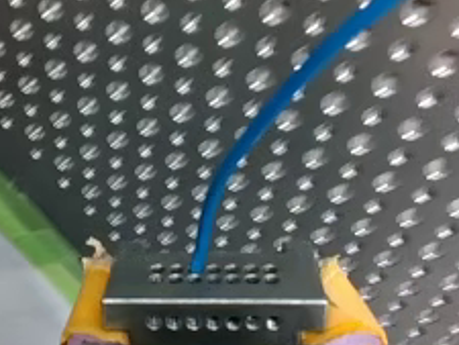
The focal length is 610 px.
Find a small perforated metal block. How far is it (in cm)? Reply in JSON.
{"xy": [245, 305], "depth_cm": 10.8}
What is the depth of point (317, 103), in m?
0.22
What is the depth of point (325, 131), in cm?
23.3
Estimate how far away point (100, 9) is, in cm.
22.9
